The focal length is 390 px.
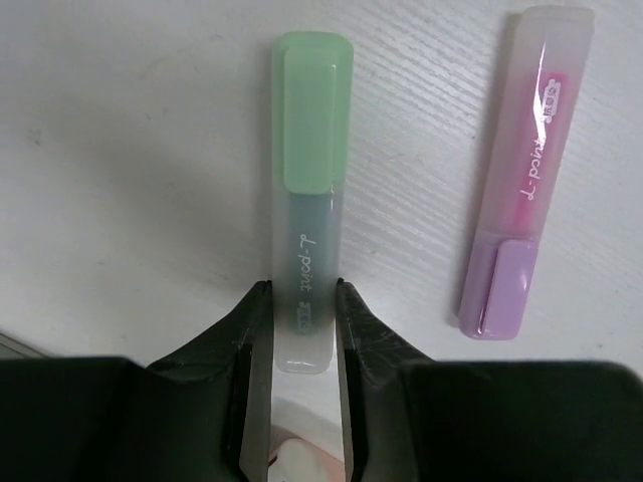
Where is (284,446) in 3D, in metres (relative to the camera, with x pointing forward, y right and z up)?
(0.168, -0.017, -0.086)

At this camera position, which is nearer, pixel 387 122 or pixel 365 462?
pixel 365 462

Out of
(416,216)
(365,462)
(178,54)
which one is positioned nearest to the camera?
(365,462)

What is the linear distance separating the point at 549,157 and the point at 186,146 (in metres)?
0.123

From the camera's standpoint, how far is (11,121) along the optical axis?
0.127m

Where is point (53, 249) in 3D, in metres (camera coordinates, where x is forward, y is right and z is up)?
(0.142, -0.099, -0.001)

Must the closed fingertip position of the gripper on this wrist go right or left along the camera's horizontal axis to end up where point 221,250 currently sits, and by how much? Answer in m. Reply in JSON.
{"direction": "left", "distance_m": 0.033}

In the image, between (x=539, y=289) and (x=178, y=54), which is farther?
(x=539, y=289)

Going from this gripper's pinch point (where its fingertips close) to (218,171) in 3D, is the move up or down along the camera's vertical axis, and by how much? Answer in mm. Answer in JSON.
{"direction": "up", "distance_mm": 42}

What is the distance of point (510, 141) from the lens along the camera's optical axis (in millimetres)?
137

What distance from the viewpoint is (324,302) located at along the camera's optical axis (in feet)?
0.457

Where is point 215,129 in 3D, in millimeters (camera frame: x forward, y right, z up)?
(132, -37, 40)

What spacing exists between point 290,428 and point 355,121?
0.136 meters

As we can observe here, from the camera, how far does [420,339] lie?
0.166 meters

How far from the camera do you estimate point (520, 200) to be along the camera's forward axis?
0.455 feet

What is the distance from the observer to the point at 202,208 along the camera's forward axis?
0.462 feet

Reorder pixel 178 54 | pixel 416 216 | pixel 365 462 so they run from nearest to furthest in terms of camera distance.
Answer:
pixel 365 462, pixel 178 54, pixel 416 216

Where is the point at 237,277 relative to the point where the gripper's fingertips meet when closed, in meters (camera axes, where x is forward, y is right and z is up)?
(0.001, -0.027, 0.004)

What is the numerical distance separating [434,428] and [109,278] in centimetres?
14.5

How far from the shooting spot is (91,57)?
0.401 ft

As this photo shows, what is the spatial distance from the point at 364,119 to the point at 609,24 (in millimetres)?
86

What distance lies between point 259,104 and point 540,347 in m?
0.154

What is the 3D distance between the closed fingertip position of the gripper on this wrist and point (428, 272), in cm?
4.8

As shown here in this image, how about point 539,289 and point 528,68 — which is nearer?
point 528,68

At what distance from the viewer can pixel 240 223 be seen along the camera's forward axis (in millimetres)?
144

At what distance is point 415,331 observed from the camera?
0.164 metres

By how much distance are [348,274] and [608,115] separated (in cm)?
10.9
